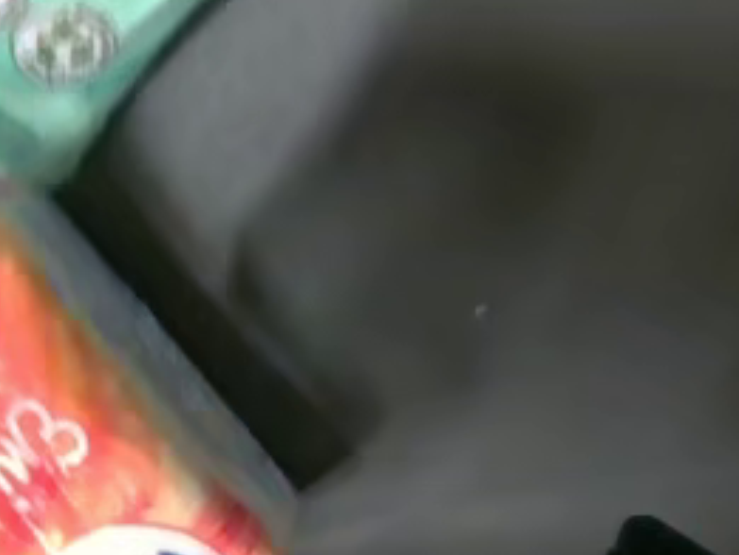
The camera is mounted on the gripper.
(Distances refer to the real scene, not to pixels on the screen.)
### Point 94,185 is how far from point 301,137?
About 36mm.

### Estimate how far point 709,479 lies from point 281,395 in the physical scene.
About 73mm.

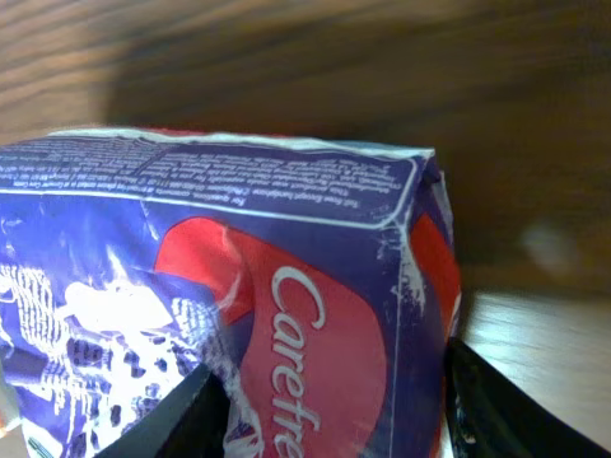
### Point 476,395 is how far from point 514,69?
About 67mm.

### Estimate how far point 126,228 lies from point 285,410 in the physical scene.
About 44mm.

